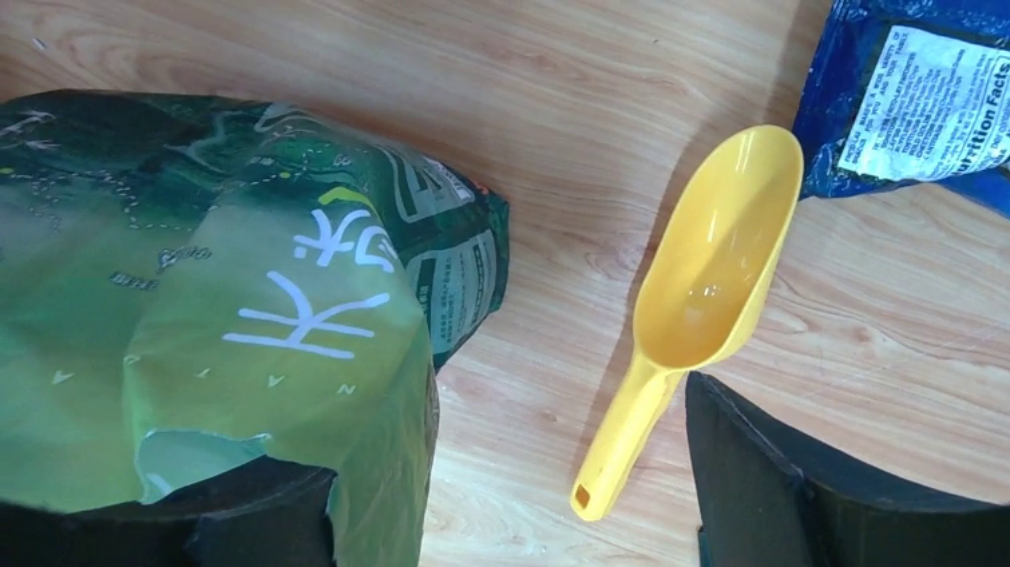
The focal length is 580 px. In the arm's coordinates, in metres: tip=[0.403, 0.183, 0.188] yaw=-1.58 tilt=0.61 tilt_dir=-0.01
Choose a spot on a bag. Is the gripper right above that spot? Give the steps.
Bag: pixel (970, 92)
Where the gripper would land: (555, 269)
Offset right in the picture: about 0.166 m
Offset up in the picture: about 0.082 m
Picture right, in the arm's axes = (cos(yaw), sin(yaw)) = (cos(-1.58), sin(-1.58)) = (-0.009, -1.000)
Picture up, in the arm's axes = (-sin(yaw), cos(yaw)) = (1.000, -0.009)
Move = offset right * picture right + offset up * picture up = 0.166 * (-0.009, -1.000) + 0.082 * (1.000, -0.009) = (0.081, -0.167) m
Target = tip + move = (0.403, 0.183) + (0.081, -0.167) = (0.484, 0.016) m
Distance to move = sqrt(0.081^2 + (-0.167)^2) = 0.186 m
Lined up (within 0.02 m)? 0.186 >= 0.02, so no
